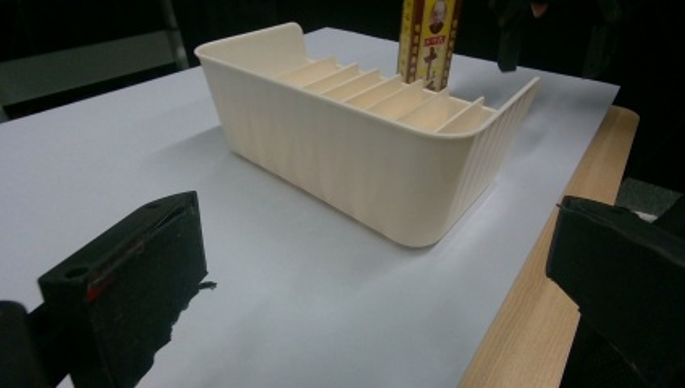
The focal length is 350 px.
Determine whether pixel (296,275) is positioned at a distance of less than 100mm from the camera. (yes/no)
no
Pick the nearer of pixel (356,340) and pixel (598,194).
pixel (356,340)
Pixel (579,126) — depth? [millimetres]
370
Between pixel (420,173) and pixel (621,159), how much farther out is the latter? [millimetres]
156
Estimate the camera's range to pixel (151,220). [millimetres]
72
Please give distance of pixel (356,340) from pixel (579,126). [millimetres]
340
